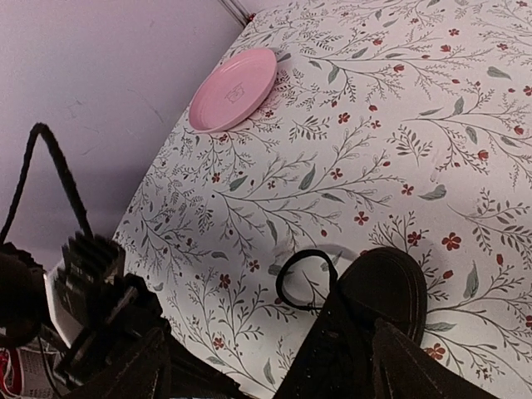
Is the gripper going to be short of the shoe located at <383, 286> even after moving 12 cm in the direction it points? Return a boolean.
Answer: false
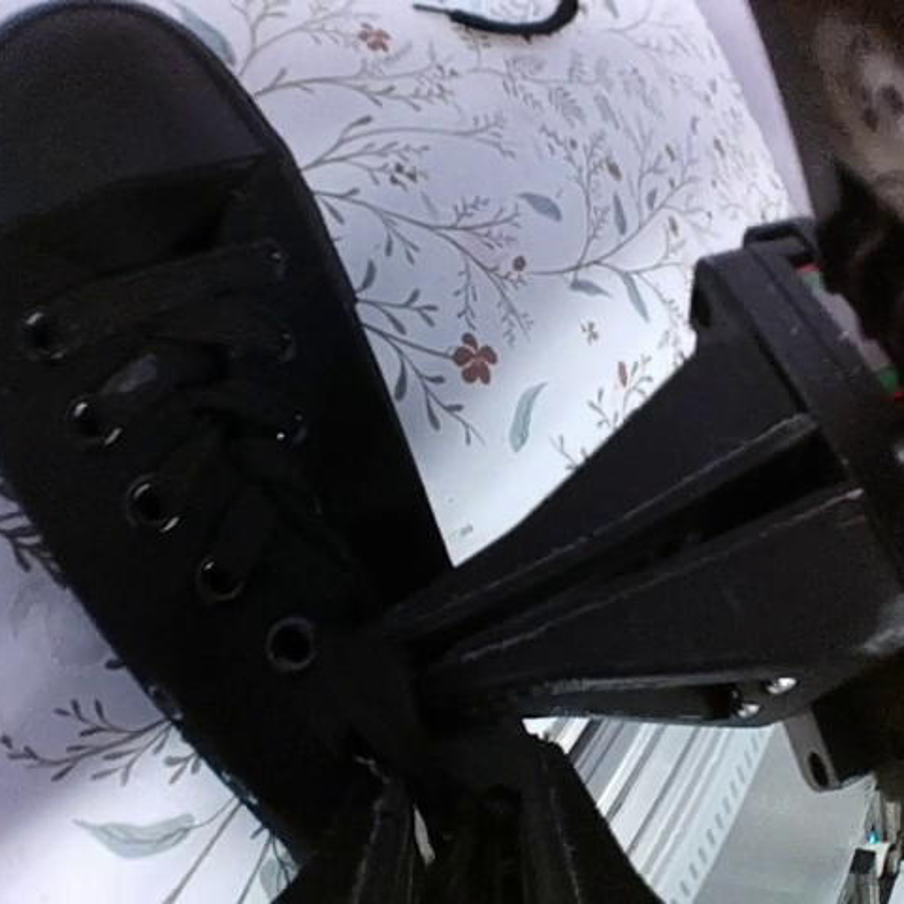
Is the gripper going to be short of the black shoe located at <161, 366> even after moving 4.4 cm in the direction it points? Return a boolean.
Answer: false
